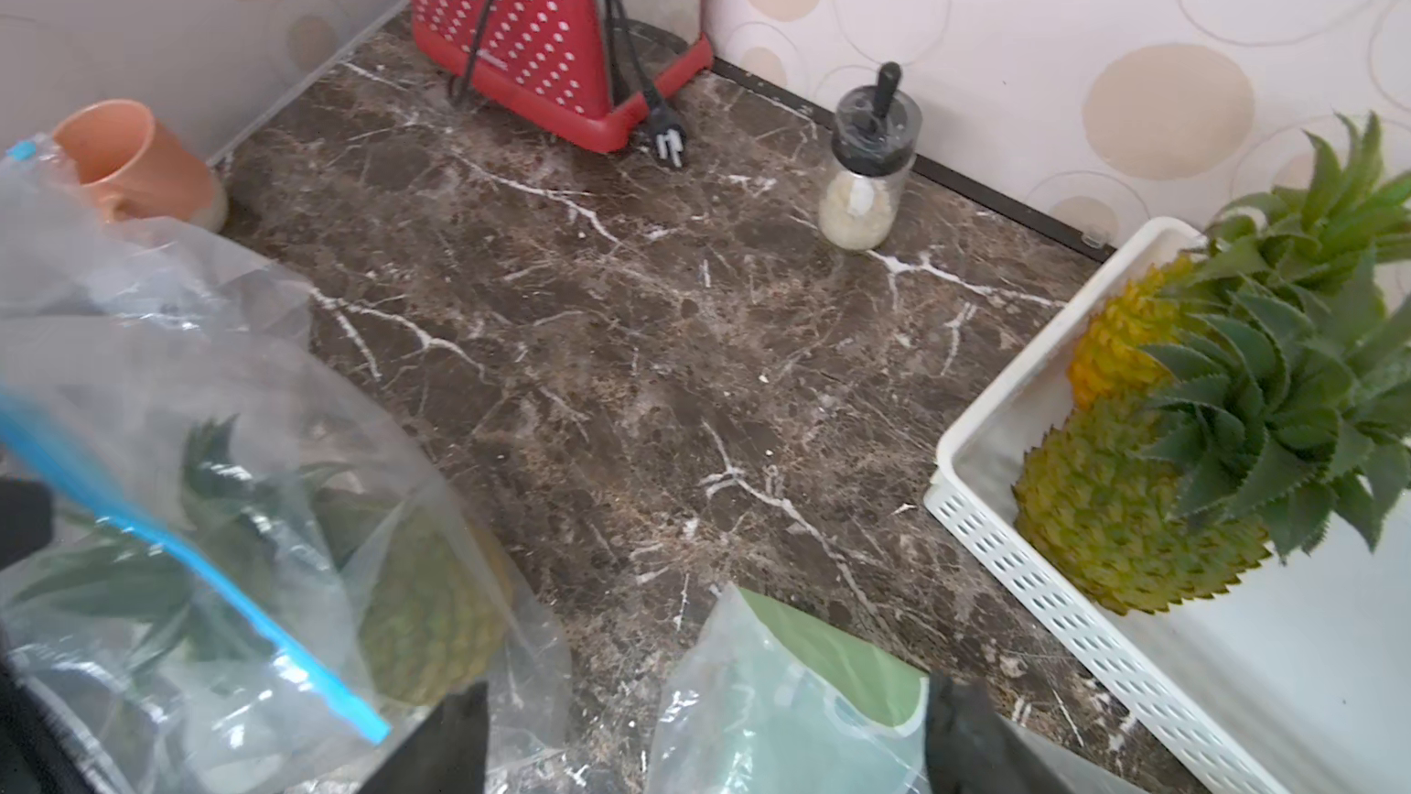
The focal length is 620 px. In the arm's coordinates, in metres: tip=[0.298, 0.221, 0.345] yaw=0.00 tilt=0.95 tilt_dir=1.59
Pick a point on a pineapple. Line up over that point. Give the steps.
Pineapple: pixel (1218, 465)
Where the gripper would land: (723, 725)
Offset right in the image ≈ 0.214 m
Offset up in the image ≈ 0.094 m
Image right, in the arm's axes = (cos(yaw), sin(yaw)) = (cos(0.00), sin(0.00)) = (1.000, 0.000)
Image up, in the arm's axes = (-sin(yaw), cos(yaw)) = (0.000, 1.000)
Move = offset right × image right + offset up × image up = 0.214 × (1.000, 0.000) + 0.094 × (0.000, 1.000) = (0.214, 0.094) m
Goal = tip + move = (0.298, 0.221) + (0.214, 0.094) = (0.512, 0.315) m
Length of the move = √(0.214² + 0.094²) = 0.234 m
Lined up already (within 0.02 m)? 0.234 ≥ 0.02, so no
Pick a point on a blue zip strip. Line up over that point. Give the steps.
Blue zip strip: pixel (16, 424)
Where the gripper would land: (723, 725)
Offset right in the image ≈ -0.227 m
Offset up in the image ≈ 0.078 m
Image right, in the arm's axes = (cos(yaw), sin(yaw)) = (cos(0.00), sin(0.00)) = (1.000, 0.000)
Image up, in the arm's axes = (-sin(yaw), cos(yaw)) = (0.000, 1.000)
Move = offset right × image right + offset up × image up = -0.227 × (1.000, 0.000) + 0.078 × (0.000, 1.000) = (-0.227, 0.078) m
Goal = tip + move = (0.298, 0.221) + (-0.227, 0.078) = (0.071, 0.299) m
Length of the move = √((-0.227)² + 0.078²) = 0.240 m
Lined up already (within 0.02 m)? 0.240 ≥ 0.02, so no
